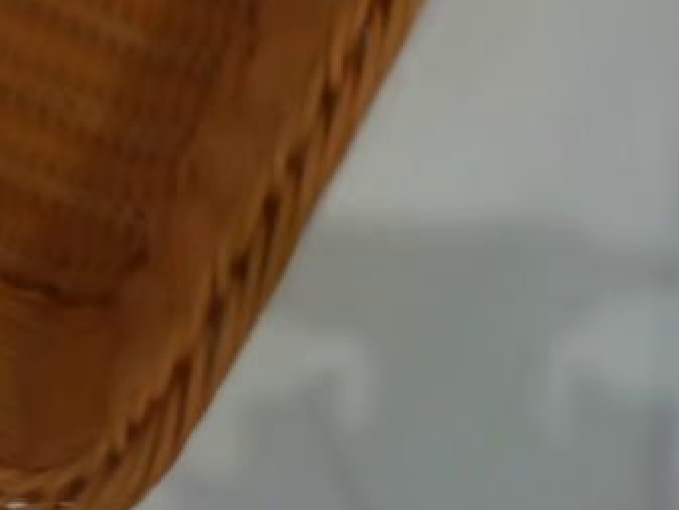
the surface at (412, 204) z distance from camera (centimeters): 34.1
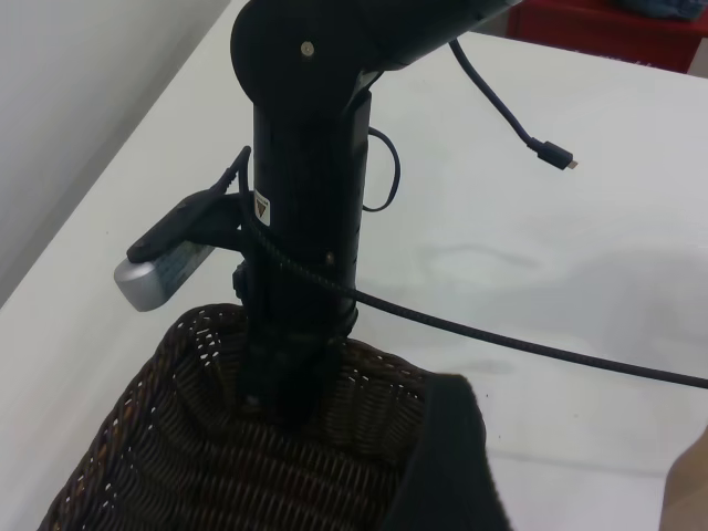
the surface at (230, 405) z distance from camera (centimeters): 53.4
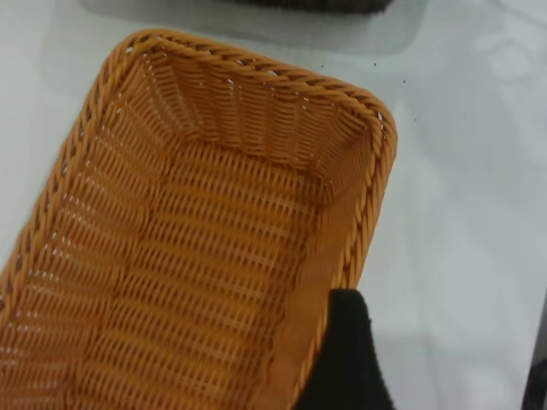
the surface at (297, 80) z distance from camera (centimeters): 32.9
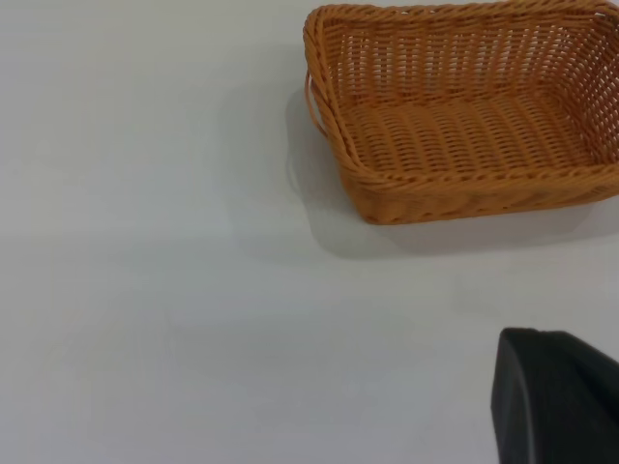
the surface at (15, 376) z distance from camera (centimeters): 35.9
